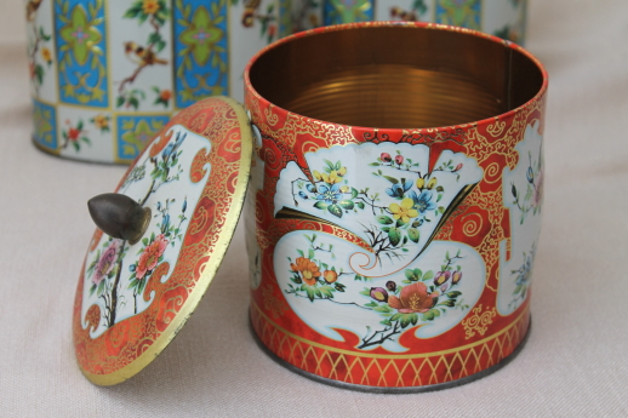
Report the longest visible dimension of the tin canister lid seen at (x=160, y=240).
Approx. 11.4 cm.

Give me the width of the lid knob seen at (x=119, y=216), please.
Approx. 1.6 cm.

